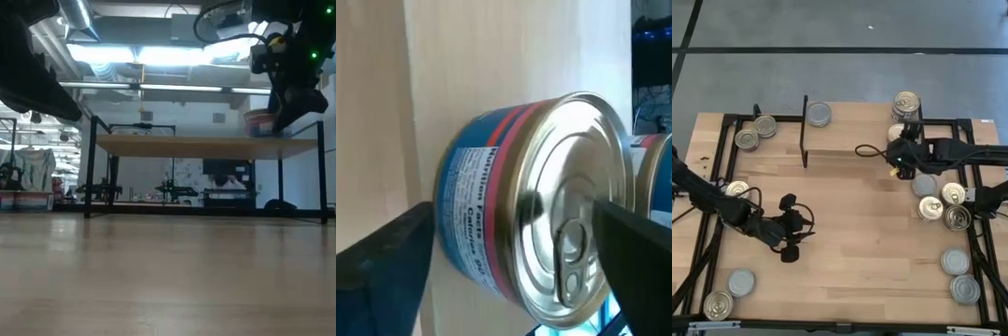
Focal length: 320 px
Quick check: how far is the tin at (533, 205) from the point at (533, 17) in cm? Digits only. 11.4
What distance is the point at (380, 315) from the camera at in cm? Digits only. 6.3
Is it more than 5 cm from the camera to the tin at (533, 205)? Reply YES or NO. YES
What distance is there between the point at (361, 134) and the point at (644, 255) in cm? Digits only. 22.5
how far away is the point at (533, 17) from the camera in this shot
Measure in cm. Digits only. 16.8
